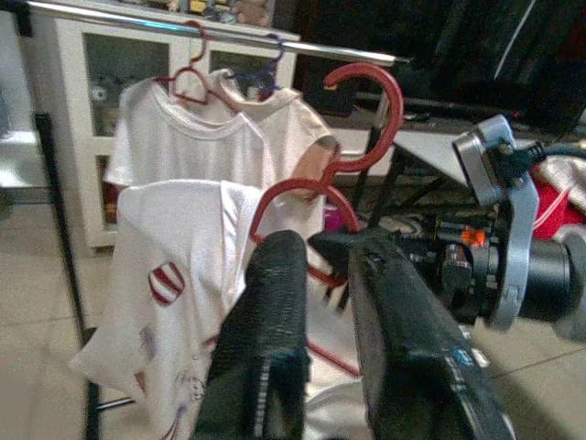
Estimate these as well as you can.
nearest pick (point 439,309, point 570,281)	Point 439,309.
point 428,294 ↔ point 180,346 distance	425mm.
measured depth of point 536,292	215mm.
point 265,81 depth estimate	736mm.
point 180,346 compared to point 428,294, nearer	Point 428,294.
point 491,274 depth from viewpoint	218mm.
